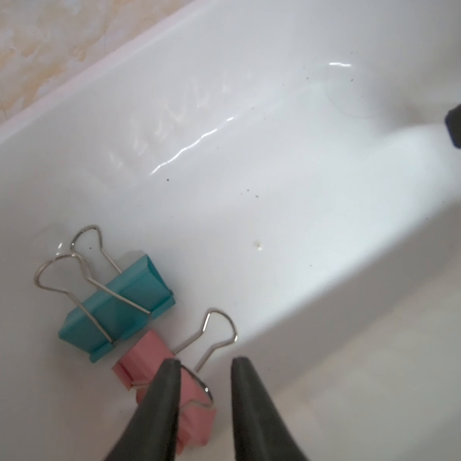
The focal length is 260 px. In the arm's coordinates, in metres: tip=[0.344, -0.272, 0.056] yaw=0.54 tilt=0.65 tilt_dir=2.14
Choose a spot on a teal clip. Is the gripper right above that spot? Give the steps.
Teal clip: at (121, 307)
Spot straight below the gripper: (205, 345)
Error right in the image: about -0.043 m
Error up in the image: about 0.019 m
Image right, in the arm's axes = (cos(yaw), sin(yaw)) = (cos(0.54), sin(0.54)) = (0.858, 0.514)
Image up, in the arm's axes = (-sin(yaw), cos(yaw)) = (-0.514, 0.858)
Move = error right * image right + error up * image up = -0.043 * (0.858, 0.514) + 0.019 * (-0.514, 0.858) = (-0.047, -0.006) m
New position = tip + move = (0.344, -0.272) + (-0.047, -0.006) = (0.297, -0.278) m
Distance to move = sqrt((-0.047)^2 + (-0.006)^2) = 0.047 m
Lined up (within 0.02 m)? 0.047 >= 0.02, so no
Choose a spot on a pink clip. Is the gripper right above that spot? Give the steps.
Pink clip: at (145, 359)
Spot straight below the gripper: (205, 345)
Error right in the image: about -0.029 m
Error up in the image: about -0.004 m
Image right, in the arm's axes = (cos(yaw), sin(yaw)) = (cos(0.54), sin(0.54)) = (0.858, 0.514)
Image up, in the arm's axes = (-sin(yaw), cos(yaw)) = (-0.514, 0.858)
Move = error right * image right + error up * image up = -0.029 * (0.858, 0.514) + (-0.004) * (-0.514, 0.858) = (-0.023, -0.018) m
New position = tip + move = (0.344, -0.272) + (-0.023, -0.018) = (0.321, -0.290) m
Distance to move = sqrt((-0.023)^2 + (-0.018)^2) = 0.029 m
Lined up (within 0.02 m)? 0.029 >= 0.02, so no
